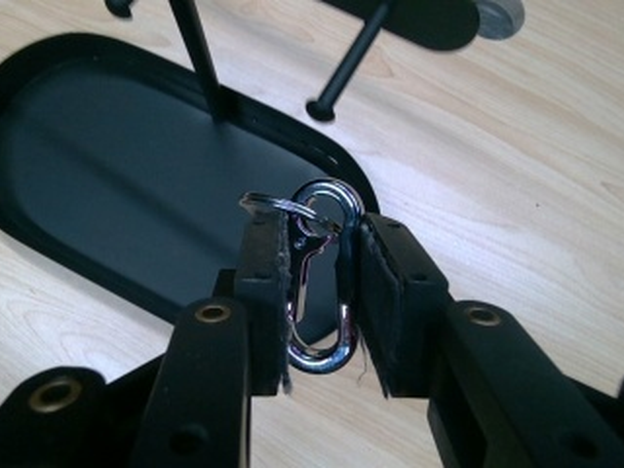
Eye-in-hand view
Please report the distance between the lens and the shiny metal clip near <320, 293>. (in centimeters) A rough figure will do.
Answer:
29 cm
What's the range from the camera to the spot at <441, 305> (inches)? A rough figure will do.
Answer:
3 in
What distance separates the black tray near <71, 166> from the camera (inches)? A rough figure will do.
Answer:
12 in
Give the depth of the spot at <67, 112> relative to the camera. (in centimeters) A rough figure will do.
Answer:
30 cm
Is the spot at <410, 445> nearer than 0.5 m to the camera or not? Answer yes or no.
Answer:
yes
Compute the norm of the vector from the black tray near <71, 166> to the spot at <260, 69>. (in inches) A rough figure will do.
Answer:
6 in
